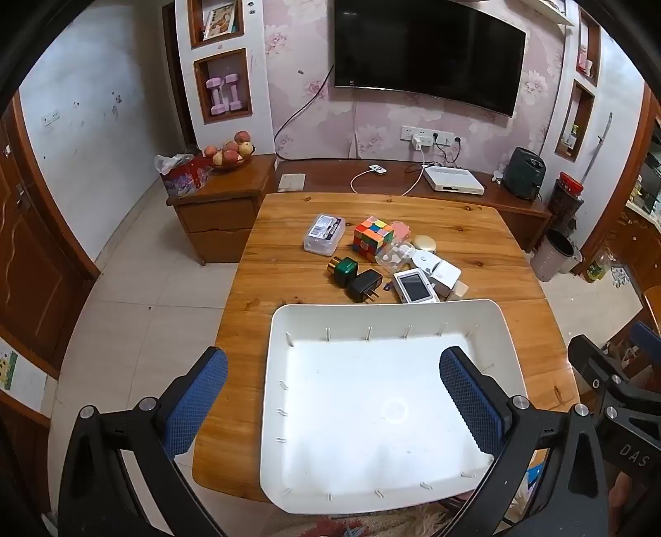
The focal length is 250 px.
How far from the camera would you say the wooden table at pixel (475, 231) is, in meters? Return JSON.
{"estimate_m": 0.540}
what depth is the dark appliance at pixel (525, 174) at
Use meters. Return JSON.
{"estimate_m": 1.103}
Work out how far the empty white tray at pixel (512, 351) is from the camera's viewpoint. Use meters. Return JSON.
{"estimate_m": 0.266}
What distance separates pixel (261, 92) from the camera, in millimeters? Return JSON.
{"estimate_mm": 983}
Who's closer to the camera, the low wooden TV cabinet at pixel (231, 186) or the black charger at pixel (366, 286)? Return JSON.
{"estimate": "black charger"}
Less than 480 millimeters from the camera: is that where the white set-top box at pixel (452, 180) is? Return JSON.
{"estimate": false}
